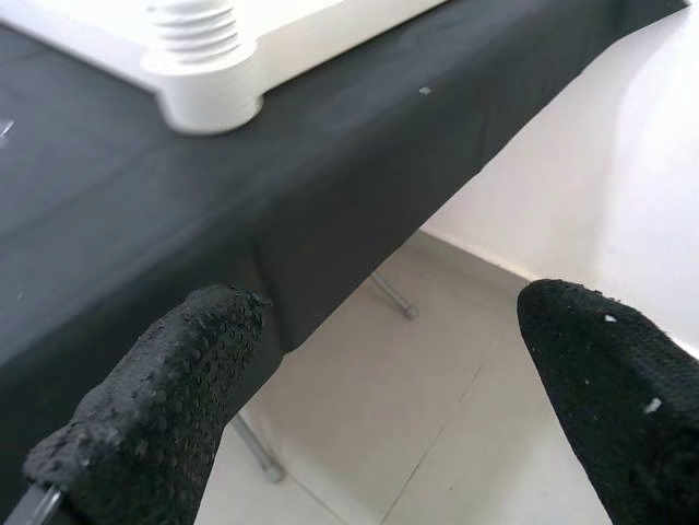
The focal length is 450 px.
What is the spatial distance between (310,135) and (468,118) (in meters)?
0.130

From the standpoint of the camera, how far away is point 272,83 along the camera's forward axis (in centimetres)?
27.0

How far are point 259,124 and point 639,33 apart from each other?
64.1cm

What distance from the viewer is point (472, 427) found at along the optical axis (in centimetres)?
88.7

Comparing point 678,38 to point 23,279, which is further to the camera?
point 678,38

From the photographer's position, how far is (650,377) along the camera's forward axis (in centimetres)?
6.3

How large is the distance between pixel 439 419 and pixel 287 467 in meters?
0.313

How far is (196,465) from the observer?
0.069 metres

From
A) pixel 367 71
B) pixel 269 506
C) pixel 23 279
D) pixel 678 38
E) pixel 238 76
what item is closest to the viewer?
pixel 23 279

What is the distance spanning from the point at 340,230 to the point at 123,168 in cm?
11.9

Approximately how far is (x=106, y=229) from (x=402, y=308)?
3.101 feet

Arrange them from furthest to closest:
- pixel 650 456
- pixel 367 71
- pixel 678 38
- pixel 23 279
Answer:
pixel 678 38 → pixel 367 71 → pixel 23 279 → pixel 650 456

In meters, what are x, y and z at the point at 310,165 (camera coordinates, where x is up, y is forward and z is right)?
(0.051, 0.230, -0.022)

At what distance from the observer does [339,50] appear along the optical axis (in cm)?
30.4

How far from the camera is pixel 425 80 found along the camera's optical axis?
11.41 inches

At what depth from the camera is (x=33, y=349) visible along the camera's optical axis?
15.5 cm

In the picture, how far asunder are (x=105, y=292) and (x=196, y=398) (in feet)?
0.413

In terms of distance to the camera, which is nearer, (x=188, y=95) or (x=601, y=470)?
(x=601, y=470)

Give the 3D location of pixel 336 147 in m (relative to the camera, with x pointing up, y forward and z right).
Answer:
(0.064, 0.241, -0.009)

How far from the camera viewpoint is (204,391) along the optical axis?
0.071 metres

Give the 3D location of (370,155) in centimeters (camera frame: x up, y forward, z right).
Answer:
(6.1, 24.9, 0.9)

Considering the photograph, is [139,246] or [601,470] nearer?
[601,470]

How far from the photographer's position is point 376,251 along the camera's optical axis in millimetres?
290
